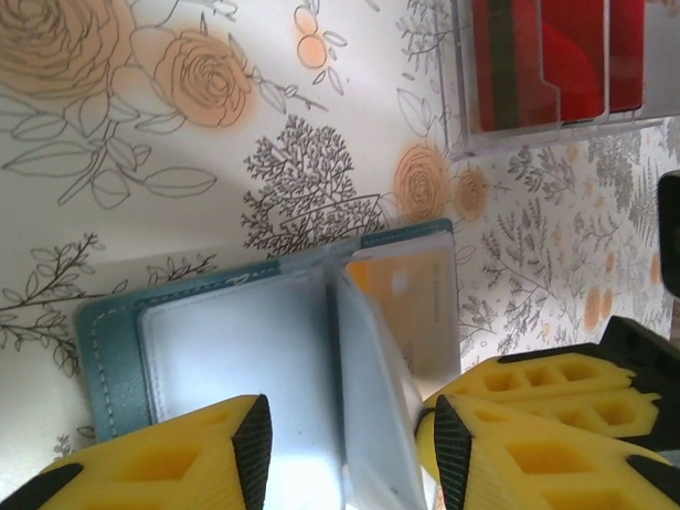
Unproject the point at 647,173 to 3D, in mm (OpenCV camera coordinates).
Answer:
(333, -88, 458)

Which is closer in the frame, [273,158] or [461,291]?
[273,158]

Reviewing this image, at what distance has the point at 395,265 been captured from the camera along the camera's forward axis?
16.4 cm

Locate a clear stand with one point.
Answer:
(460, 91)

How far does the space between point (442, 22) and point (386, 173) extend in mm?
80

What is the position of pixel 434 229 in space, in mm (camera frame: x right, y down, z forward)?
(43, -12, 194)

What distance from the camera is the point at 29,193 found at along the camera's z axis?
9.9 centimetres

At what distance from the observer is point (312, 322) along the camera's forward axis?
0.503ft

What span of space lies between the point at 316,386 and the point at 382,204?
0.077 metres

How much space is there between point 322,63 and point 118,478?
13.8 cm

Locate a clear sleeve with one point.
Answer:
(369, 367)

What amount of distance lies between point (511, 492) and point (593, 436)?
0.076 ft

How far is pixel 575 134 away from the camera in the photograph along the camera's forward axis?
196 mm

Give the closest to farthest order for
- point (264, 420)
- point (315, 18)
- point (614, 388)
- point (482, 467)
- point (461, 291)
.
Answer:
point (482, 467), point (264, 420), point (614, 388), point (315, 18), point (461, 291)

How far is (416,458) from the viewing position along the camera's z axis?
0.121m

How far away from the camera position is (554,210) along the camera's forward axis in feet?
0.977

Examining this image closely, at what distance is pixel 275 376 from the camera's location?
0.474 ft

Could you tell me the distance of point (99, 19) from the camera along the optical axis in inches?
4.16

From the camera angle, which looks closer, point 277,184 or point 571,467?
point 571,467

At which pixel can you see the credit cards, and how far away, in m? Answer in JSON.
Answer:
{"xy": [551, 52], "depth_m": 0.187}
